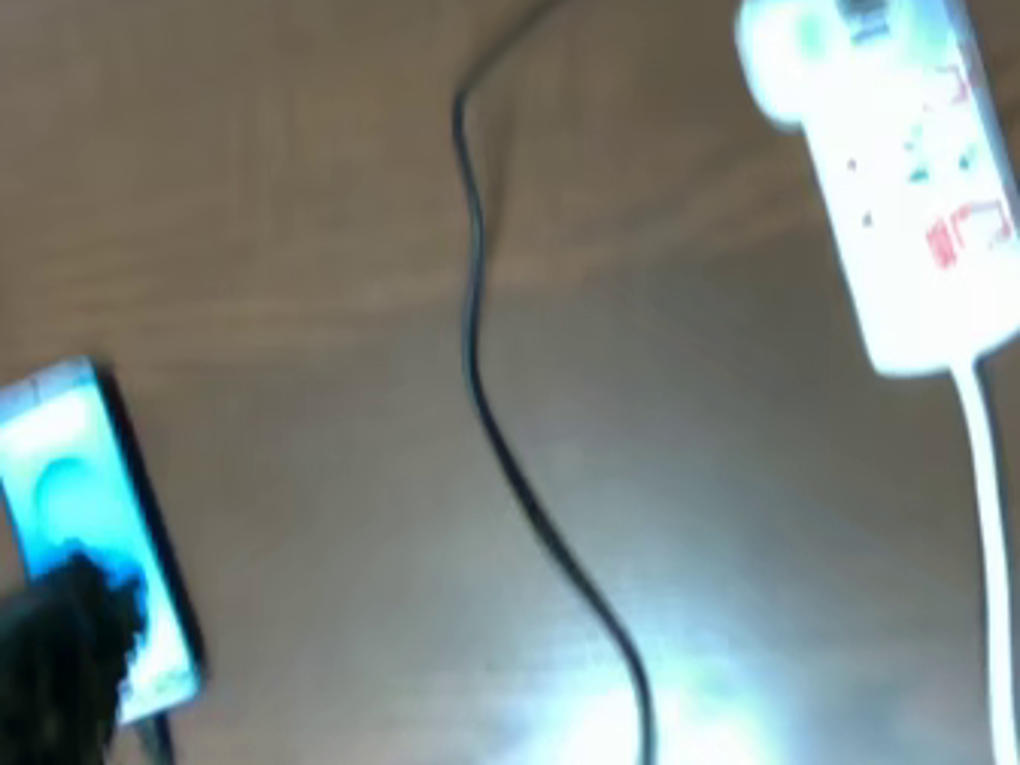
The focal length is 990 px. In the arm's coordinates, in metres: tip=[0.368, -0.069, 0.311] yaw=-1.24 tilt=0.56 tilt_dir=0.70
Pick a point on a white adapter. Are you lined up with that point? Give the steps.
White adapter: at (857, 34)
Going straight down, the gripper lands at: (752, 397)
Offset right in the image ≈ 0.042 m
Offset up in the image ≈ 0.131 m
Image right, in the arm's axes = (cos(yaw), sin(yaw)) = (cos(-1.24), sin(-1.24)) = (0.325, -0.946)
Image up, in the arm's axes = (-sin(yaw), cos(yaw)) = (0.946, 0.325)
Move = offset right * image right + offset up * image up = 0.042 * (0.325, -0.946) + 0.131 * (0.946, 0.325) = (0.138, 0.003) m
Target = tip + move = (0.368, -0.069) + (0.138, 0.003) = (0.506, -0.066) m
Length of the move = sqrt(0.138^2 + 0.003^2) = 0.138 m
Lined up (within 0.02 m)? 0.138 >= 0.02, so no
